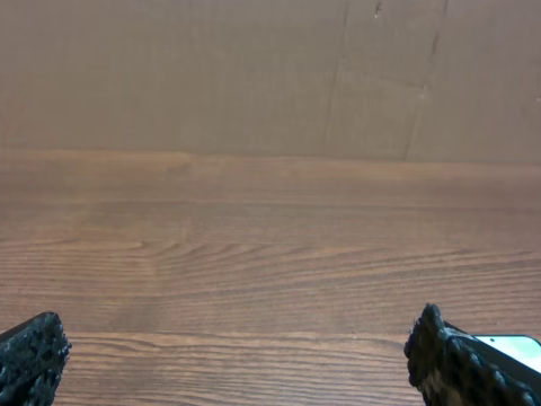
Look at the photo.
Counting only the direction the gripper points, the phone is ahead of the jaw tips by 5.4 in.
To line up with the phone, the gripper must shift right.
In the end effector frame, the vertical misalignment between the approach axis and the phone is 6.2 in down.
